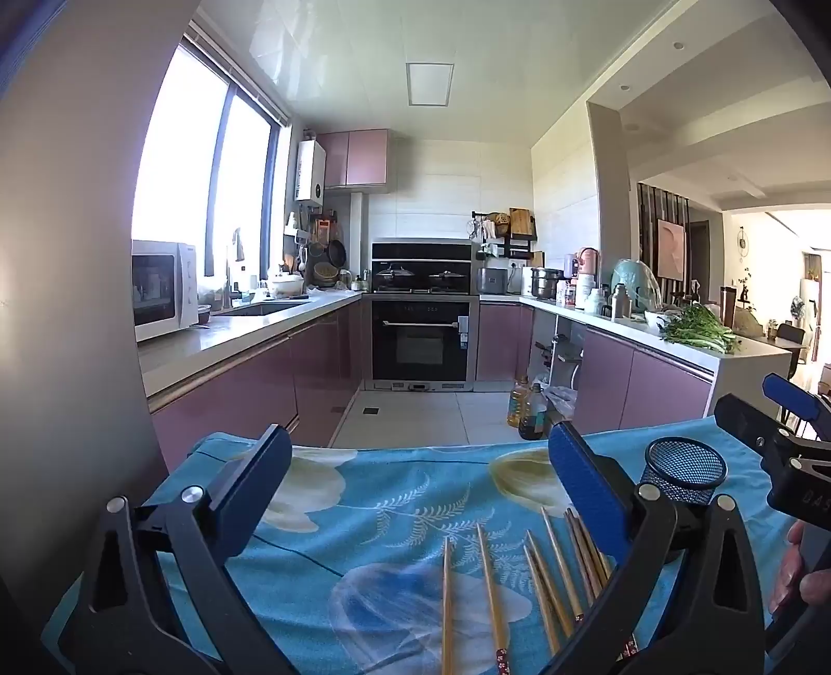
- If a curtain were drawn across the photo starting from the left edge, would the microwave seen at <165, 306> be hidden before the centre is? Format: JSON
- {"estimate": "yes"}
- If I push the microwave seen at <165, 306> from its right side, will it move toward the centre or away from the centre of the photo? Format: JSON
- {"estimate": "away from the centre"}
